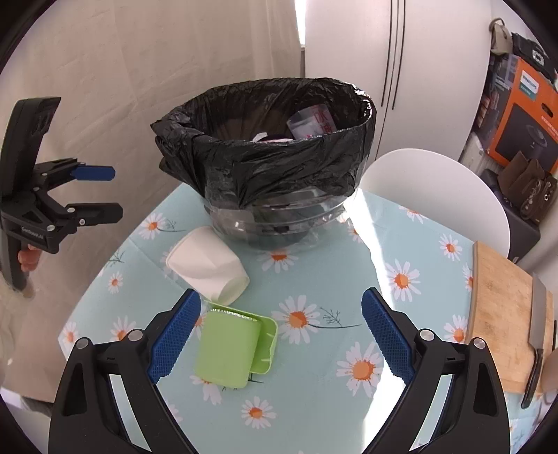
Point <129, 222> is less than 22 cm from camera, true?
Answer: No
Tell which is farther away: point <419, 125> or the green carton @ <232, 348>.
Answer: Point <419, 125>
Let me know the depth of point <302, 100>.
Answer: About 30.1 cm
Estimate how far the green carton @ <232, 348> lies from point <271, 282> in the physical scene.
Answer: About 10.6 cm
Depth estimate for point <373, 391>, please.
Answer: About 18.2 cm
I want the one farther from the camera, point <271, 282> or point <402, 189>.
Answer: Point <402, 189>
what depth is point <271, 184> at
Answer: About 16.8 cm
